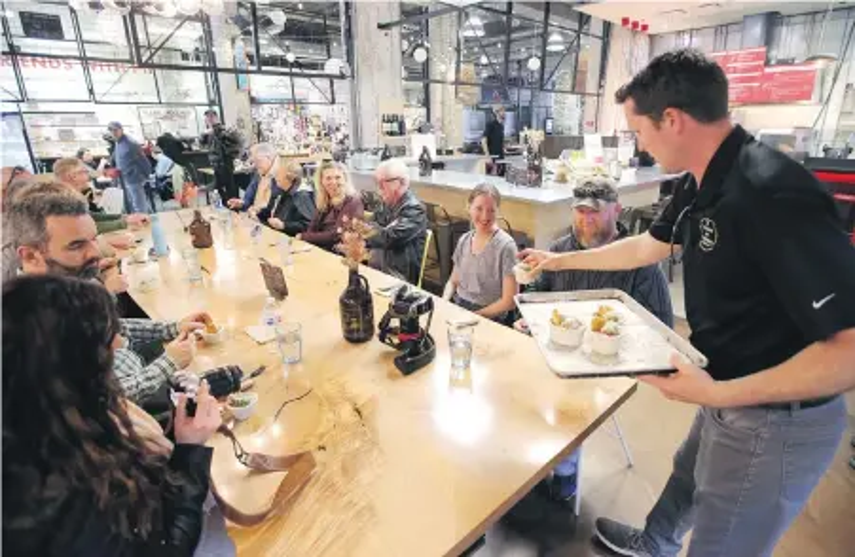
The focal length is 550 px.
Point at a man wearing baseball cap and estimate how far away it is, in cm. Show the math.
Position in the image: (628, 281)
Edge pixels: (567, 504), (609, 182)
Size in pixels = √((609 − 567)² + (504 − 182)²) = 325 px
Actual size ≈ 117.9 cm
Depth = focal length × actual size ÷ size in pixels = 550 × 117.9 ÷ 325 = 199.5 cm
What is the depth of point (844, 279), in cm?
94.9
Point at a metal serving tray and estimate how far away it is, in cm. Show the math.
Position in the image: (634, 338)
Edge pixels: (522, 313), (706, 360)
Size in pixels = √((706 − 522)² + (360 − 313)²) = 190 px
Actual size ≈ 48.1 cm
Depth = focal length × actual size ÷ size in pixels = 550 × 48.1 ÷ 190 = 139.2 cm
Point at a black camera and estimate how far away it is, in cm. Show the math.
Position in the image: (215, 383)
Edge pixels: (175, 391), (241, 374)
Size in pixels = √((241 − 175)² + (391 − 374)²) = 68 px
Actual size ≈ 16.6 cm
Depth = focal length × actual size ÷ size in pixels = 550 × 16.6 ÷ 68 = 134.3 cm
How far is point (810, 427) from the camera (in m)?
1.109
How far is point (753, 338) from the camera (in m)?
1.104
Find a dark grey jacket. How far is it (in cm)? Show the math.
Position in the image: (624, 281)
Edge pixels: (545, 271), (670, 296)
Size in pixels = √((670 − 545)² + (296 − 271)²) = 127 px
Actual size ≈ 42.9 cm
Depth = focal length × actual size ÷ size in pixels = 550 × 42.9 ÷ 127 = 185.8 cm
